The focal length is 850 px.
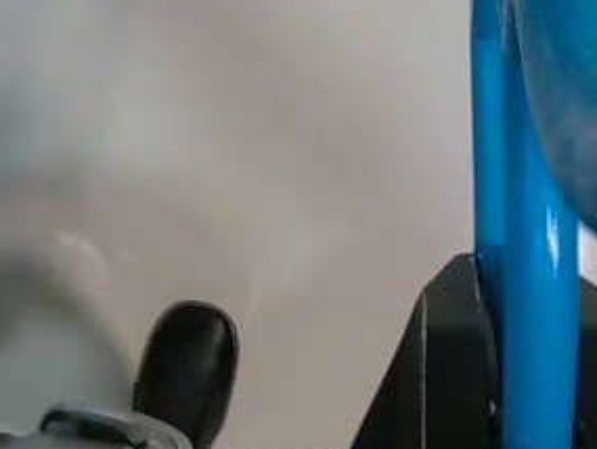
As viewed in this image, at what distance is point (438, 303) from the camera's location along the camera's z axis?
0.277 ft

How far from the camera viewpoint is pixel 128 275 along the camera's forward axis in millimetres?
697

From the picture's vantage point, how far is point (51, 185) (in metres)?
0.696

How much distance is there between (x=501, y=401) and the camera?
0.071 metres

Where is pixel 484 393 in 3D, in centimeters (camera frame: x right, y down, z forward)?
(1.6, 1.5, 7.3)

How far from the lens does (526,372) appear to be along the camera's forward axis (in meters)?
0.067

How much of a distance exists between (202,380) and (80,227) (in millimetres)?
160

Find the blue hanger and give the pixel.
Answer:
(495, 156)

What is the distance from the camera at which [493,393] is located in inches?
2.86

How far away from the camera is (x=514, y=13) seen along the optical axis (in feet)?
0.219

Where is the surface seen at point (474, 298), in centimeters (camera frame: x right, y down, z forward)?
(1.8, 0.8, 8.5)

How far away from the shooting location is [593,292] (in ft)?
0.277
